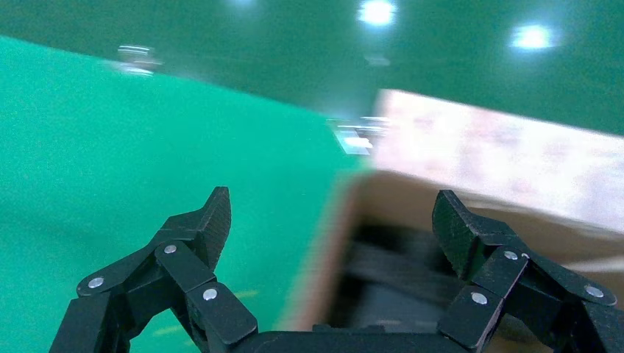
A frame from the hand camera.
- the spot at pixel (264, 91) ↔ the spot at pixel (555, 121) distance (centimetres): 56
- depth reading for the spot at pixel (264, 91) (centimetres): 70
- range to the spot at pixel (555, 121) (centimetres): 56
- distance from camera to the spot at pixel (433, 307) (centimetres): 47
